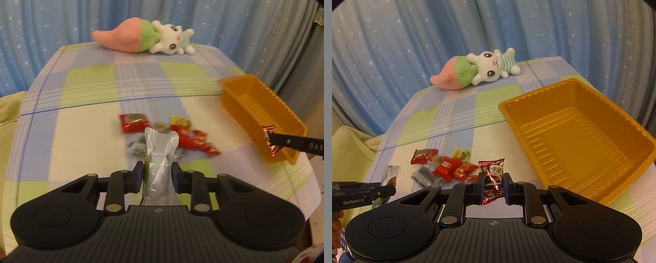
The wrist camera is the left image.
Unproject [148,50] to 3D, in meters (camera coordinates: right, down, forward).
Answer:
(-0.038, -0.294, 0.521)

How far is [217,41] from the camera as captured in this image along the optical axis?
79.4 cm

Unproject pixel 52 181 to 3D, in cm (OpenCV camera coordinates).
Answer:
(-18.0, 9.1, 20.1)

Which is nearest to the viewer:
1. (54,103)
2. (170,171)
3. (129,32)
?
(170,171)

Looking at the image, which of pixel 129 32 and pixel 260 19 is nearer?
pixel 129 32

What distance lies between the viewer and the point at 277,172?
267 millimetres

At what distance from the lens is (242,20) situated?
2.160 feet

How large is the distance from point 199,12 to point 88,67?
613 mm

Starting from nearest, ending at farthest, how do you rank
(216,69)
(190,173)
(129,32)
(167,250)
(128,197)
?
1. (167,250)
2. (190,173)
3. (128,197)
4. (129,32)
5. (216,69)

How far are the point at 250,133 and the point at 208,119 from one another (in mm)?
115

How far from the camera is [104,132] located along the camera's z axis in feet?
0.92

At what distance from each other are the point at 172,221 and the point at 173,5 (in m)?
0.80

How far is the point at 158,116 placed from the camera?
1.057ft

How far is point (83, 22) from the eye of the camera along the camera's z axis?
50.9cm

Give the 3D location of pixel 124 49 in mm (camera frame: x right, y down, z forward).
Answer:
(-116, -274, 469)

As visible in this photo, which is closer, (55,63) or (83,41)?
(55,63)

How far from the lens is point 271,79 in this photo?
102.2cm

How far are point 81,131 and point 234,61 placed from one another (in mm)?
1040

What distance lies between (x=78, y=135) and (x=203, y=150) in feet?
0.80

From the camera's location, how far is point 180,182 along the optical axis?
102 millimetres

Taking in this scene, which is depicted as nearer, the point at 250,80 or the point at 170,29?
the point at 250,80

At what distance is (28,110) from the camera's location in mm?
279

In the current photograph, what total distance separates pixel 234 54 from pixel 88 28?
0.91m
